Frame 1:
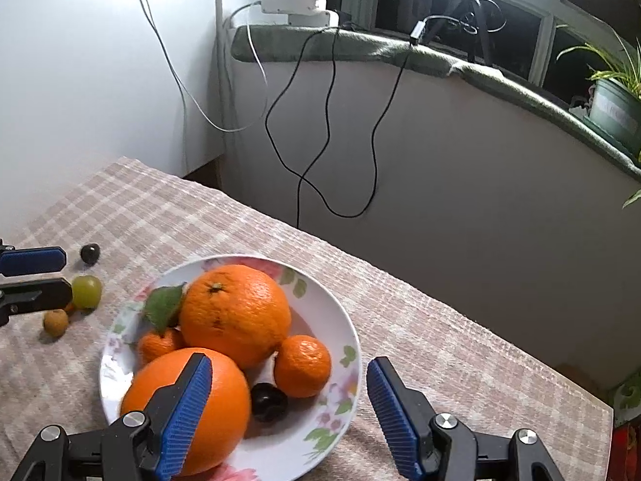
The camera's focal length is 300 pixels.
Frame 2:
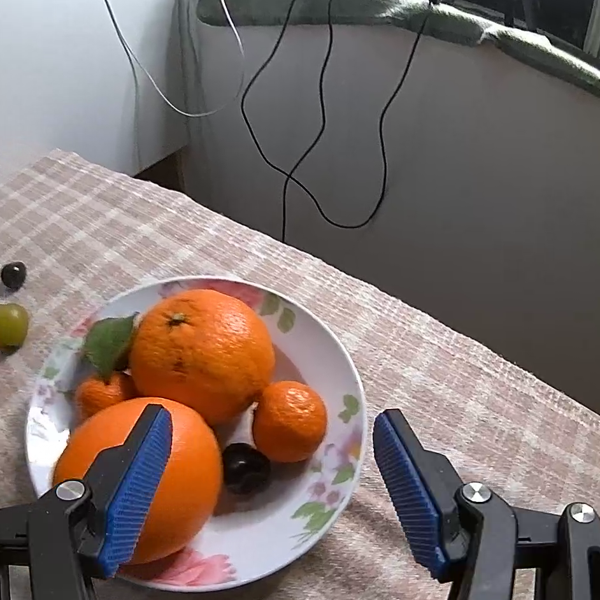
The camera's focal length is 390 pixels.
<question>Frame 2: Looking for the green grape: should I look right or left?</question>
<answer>Left</answer>
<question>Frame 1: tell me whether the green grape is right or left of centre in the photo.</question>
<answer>Left</answer>
